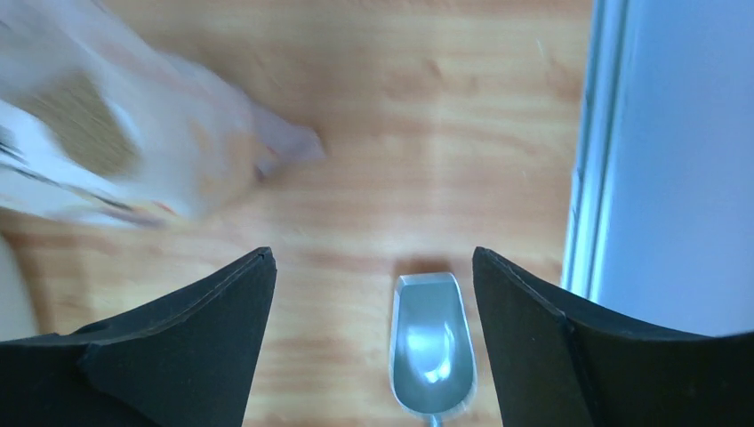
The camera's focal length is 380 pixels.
[INFO] fingertip distance (the metal scoop near (433,365)): 29.1 centimeters
